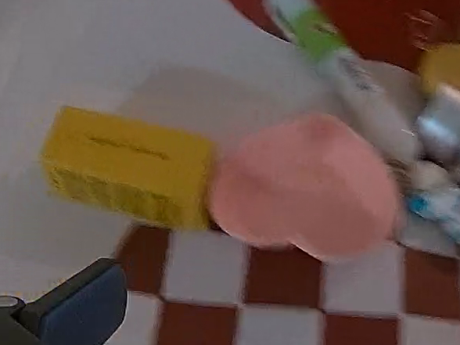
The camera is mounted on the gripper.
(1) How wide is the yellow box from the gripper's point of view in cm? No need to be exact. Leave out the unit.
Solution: 4
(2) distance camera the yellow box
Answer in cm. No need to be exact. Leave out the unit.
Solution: 22
